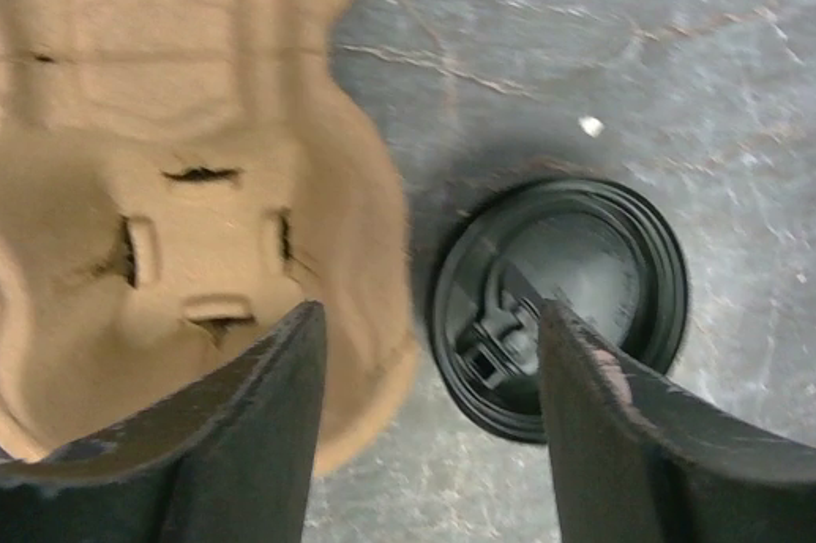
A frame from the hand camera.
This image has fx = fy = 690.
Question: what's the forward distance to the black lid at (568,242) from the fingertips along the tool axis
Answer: Approximately 2.6 inches.

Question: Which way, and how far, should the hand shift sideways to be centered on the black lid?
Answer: That's 1.9 inches right.

